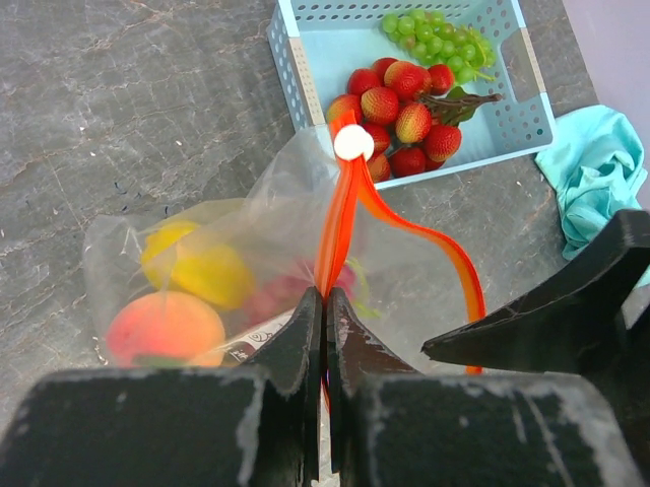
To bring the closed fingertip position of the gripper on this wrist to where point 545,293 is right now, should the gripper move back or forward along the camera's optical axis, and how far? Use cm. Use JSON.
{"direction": "forward", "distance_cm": 2.3}

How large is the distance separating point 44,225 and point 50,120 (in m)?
0.091

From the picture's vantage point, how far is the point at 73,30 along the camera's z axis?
1.149ft

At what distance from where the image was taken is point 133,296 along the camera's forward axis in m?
0.336

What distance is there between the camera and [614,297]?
0.153 m

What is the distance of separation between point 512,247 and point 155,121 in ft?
1.451

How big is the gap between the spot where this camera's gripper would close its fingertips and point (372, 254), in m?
0.290

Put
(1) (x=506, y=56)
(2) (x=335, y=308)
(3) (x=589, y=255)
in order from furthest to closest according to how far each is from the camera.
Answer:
(1) (x=506, y=56), (3) (x=589, y=255), (2) (x=335, y=308)

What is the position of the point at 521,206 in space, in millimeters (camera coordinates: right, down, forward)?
(256, -49, 530)

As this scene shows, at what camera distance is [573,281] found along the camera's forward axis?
0.160 meters

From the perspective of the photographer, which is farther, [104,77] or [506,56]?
[506,56]

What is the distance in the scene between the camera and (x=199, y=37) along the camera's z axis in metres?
0.393

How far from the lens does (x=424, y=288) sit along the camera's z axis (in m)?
0.454

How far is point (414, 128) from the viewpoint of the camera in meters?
0.393

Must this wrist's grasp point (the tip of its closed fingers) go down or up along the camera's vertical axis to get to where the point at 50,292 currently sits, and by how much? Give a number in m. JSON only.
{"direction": "down", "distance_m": 0.021}

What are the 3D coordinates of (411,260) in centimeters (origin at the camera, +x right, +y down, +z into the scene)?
(9.2, 2.0, 45.3)

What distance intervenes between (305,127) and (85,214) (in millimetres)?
203

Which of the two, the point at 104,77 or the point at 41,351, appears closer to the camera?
the point at 41,351

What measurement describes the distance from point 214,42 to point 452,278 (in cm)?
36.7

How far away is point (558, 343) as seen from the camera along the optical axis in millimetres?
181

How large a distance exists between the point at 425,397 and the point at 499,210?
528 millimetres

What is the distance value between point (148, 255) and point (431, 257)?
301mm

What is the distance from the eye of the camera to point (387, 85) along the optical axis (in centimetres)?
41.4

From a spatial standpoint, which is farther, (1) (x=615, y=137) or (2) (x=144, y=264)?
(1) (x=615, y=137)

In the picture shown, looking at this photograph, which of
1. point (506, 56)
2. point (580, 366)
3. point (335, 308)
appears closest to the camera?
point (335, 308)

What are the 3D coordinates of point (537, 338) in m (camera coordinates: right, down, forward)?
(0.096, 0.044, 0.182)

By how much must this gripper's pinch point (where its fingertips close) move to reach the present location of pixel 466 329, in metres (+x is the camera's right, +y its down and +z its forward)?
(0.070, 0.024, 0.047)
